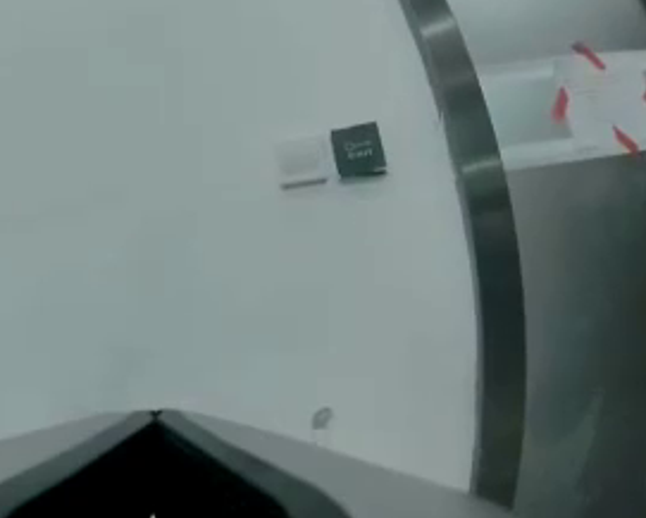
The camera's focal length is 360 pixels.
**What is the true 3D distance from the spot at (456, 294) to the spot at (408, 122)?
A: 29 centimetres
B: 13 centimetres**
A

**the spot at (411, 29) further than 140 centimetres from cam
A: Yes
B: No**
B

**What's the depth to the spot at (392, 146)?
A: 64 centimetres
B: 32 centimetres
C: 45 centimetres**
A

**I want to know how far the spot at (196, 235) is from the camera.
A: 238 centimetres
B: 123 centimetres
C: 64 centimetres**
C

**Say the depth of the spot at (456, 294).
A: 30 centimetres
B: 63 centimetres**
B

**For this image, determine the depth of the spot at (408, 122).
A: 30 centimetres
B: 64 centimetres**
B

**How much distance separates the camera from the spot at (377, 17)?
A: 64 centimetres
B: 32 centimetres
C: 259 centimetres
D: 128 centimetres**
A

